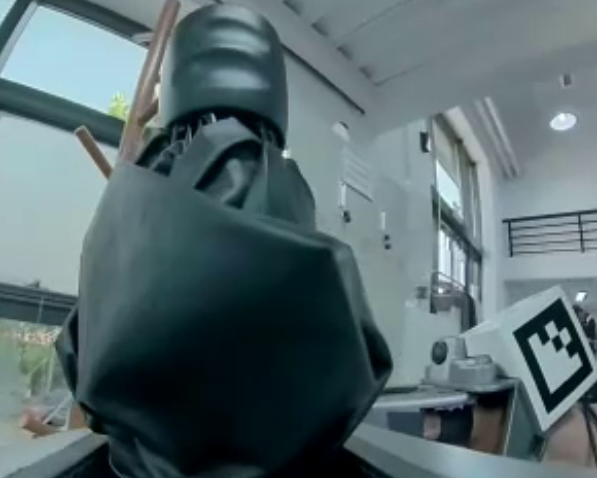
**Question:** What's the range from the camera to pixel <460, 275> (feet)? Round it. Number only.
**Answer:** 16

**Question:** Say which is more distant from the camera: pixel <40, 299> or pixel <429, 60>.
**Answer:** pixel <429, 60>

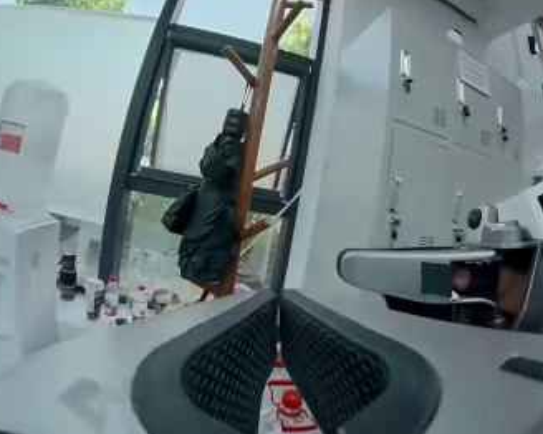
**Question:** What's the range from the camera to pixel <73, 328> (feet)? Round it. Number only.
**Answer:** 3

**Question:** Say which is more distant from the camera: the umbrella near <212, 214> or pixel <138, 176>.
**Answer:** pixel <138, 176>

